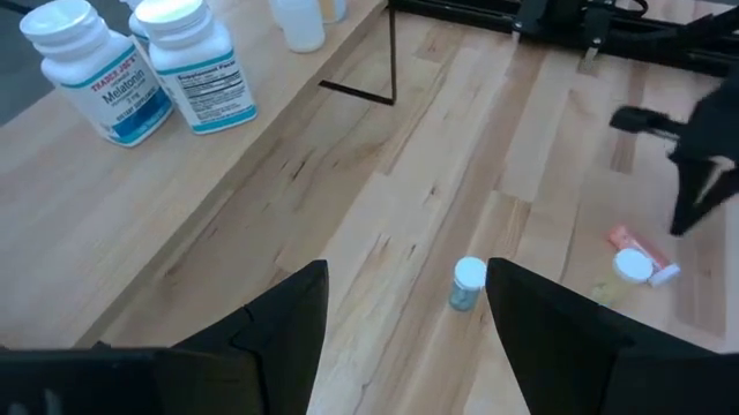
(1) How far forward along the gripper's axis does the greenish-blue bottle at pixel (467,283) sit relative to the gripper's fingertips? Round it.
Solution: 6 in.
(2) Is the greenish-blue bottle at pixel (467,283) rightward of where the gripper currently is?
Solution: Yes.
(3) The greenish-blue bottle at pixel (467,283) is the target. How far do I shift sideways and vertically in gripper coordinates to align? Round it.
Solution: 2 in right; 4 in down.
